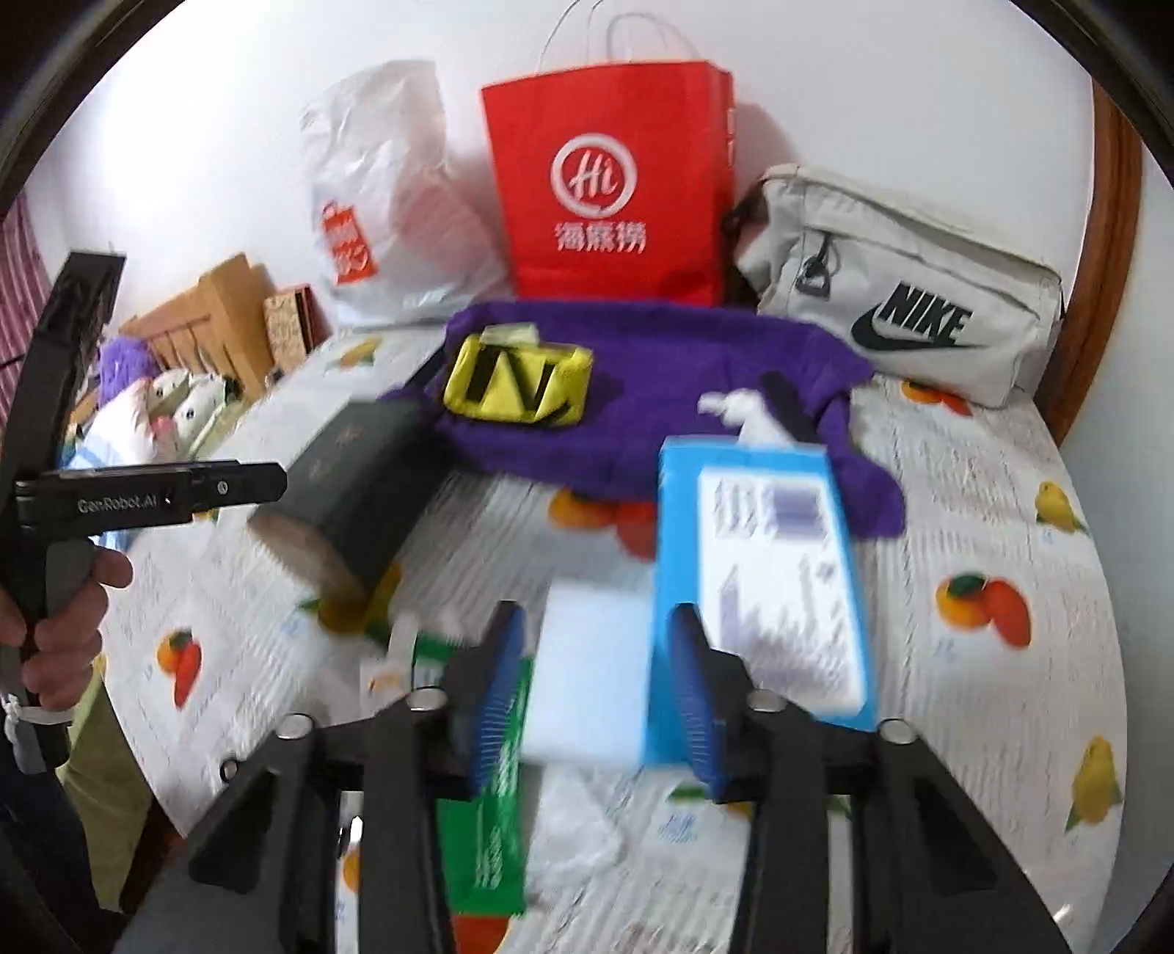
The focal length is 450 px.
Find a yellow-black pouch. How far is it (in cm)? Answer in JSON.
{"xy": [519, 382], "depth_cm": 32.8}
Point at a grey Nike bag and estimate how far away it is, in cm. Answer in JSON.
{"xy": [943, 306], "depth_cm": 28.6}
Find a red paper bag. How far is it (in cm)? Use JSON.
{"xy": [613, 164], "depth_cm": 33.1}
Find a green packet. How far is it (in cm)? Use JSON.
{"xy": [483, 856], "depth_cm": 13.7}
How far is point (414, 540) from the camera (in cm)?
27.4
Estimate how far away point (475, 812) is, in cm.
14.9
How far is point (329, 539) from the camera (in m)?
0.205
